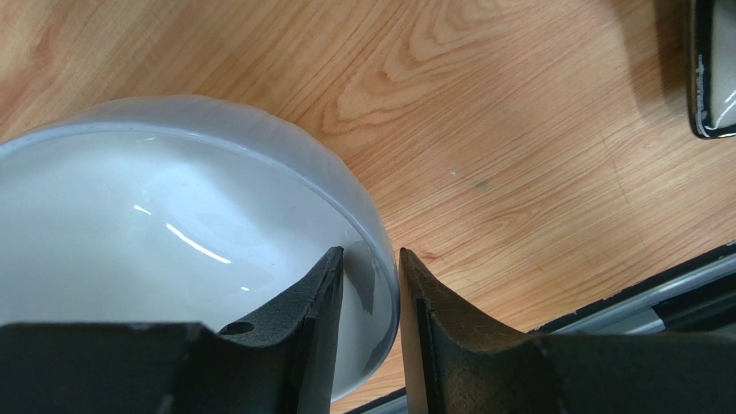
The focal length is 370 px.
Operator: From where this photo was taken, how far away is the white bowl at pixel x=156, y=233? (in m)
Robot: 0.155m
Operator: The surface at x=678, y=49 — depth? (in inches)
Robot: 5.0in
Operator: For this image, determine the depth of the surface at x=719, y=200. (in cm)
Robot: 16.6cm
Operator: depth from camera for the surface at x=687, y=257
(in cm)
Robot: 18.6cm
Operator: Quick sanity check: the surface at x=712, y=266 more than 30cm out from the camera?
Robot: no
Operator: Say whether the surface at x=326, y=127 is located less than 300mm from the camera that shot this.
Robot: yes
